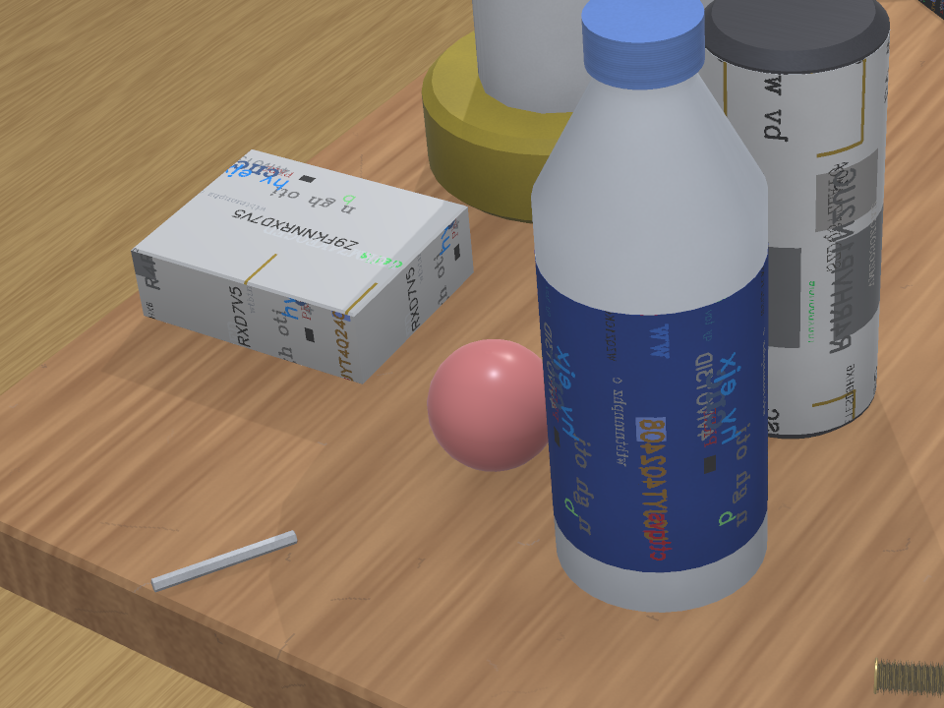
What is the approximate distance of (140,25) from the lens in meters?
2.558

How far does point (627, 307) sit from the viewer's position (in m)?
0.570

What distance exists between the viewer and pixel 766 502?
0.637 metres

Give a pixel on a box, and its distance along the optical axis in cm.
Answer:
(305, 264), 73.3 cm

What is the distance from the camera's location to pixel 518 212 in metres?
0.788

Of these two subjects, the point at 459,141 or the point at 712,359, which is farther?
the point at 459,141

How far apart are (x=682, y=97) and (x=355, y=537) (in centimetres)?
18.2

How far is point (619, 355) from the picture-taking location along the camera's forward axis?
1.903ft

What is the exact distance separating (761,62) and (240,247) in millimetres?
209

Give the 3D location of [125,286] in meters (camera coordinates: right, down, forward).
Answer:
(-0.327, -0.064, 2.137)

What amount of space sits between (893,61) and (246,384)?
296 millimetres

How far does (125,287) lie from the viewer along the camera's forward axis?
2.136 metres

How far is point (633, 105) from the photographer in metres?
0.554

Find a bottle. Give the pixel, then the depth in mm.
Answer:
[654, 321], 571 mm

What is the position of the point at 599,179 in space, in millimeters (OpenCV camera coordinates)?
(32, -43, 561)

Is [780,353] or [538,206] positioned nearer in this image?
[538,206]

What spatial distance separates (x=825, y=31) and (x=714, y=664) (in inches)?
6.86

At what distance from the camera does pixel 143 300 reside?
0.761m

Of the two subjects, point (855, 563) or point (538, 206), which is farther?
point (855, 563)
